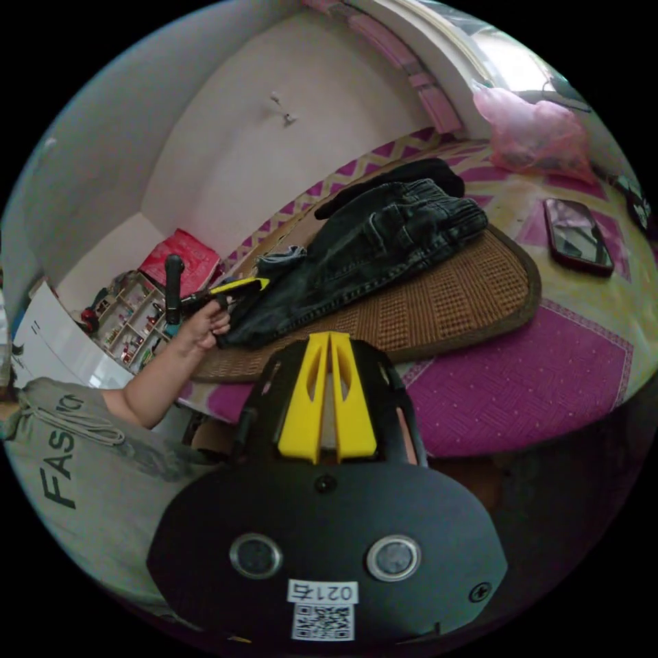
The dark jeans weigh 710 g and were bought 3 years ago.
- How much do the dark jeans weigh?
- The dark jeans weigh 710 g.
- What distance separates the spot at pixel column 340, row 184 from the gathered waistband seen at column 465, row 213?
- About 75.5 inches
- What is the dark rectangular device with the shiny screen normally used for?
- It looks like a smartphone, which is normally used for calls, messages and apps.
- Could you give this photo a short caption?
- A person uses a hand-held gripper with yellow jaws to handle dark jeans in a bedroom-like room.
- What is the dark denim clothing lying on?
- It is lying on a brown woven mat with rounded corners.
